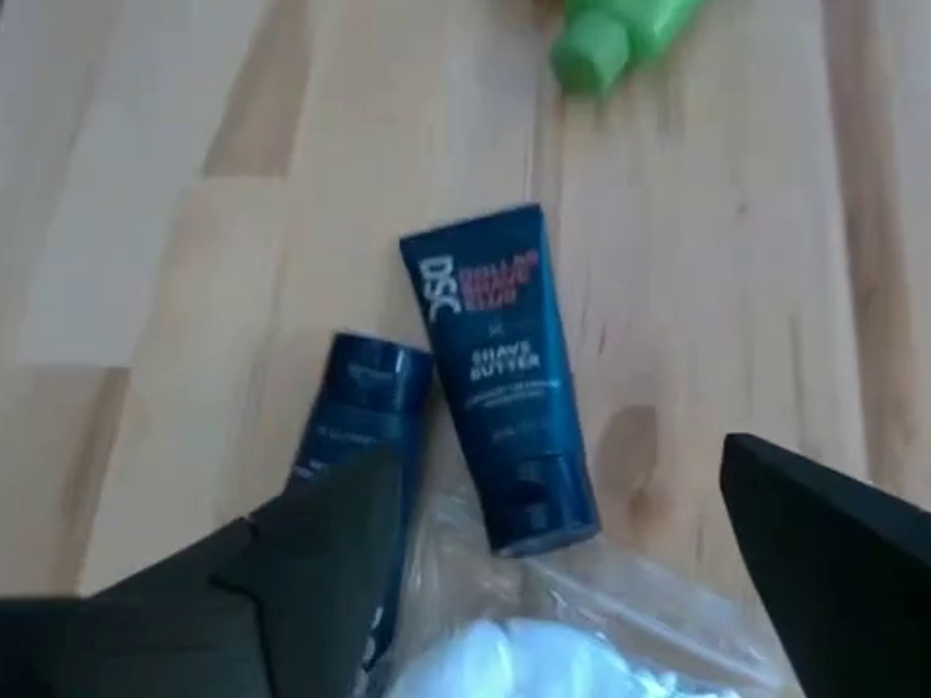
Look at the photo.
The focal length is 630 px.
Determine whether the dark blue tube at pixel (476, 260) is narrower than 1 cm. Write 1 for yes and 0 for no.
0

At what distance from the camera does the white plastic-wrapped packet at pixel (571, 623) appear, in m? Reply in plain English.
The depth of the white plastic-wrapped packet at pixel (571, 623) is 0.166 m.

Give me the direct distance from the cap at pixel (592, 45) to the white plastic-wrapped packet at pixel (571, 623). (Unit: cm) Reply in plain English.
The distance from the cap at pixel (592, 45) to the white plastic-wrapped packet at pixel (571, 623) is 17.0 cm.

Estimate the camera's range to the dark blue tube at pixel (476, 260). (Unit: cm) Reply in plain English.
The distance between the lens and the dark blue tube at pixel (476, 260) is 19.0 cm.

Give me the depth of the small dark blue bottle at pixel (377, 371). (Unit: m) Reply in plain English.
Seen from the camera, the small dark blue bottle at pixel (377, 371) lies at a depth of 0.162 m.

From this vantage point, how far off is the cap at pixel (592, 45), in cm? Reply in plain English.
Seen from the camera, the cap at pixel (592, 45) lies at a depth of 19.7 cm.

